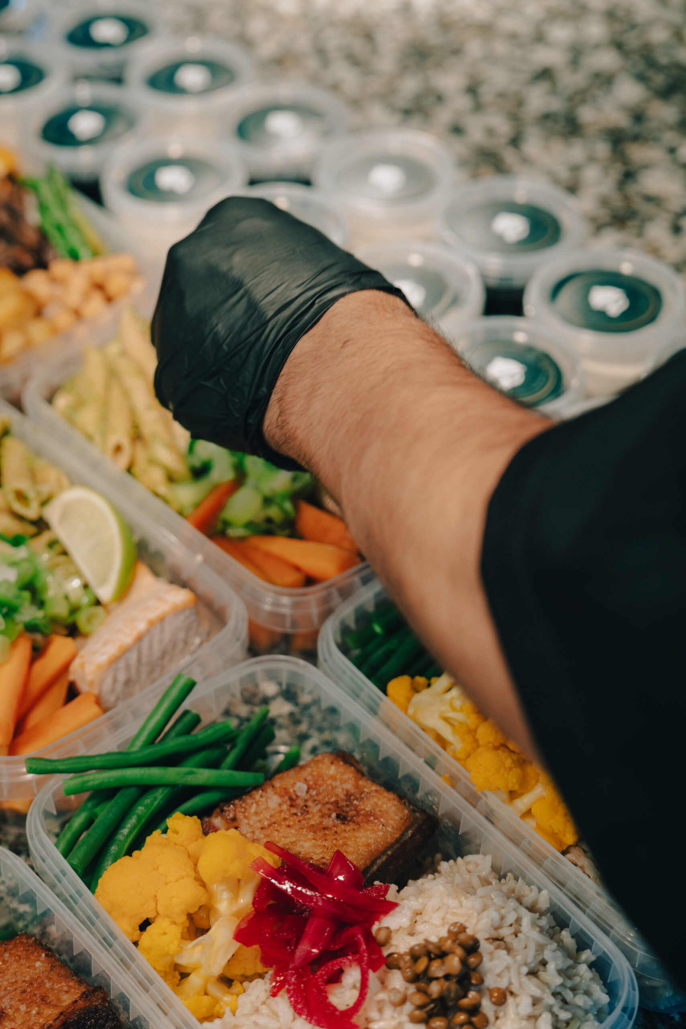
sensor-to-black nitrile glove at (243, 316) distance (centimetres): 49.8
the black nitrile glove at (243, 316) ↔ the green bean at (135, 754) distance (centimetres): 17.4
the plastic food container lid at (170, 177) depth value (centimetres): 73.8
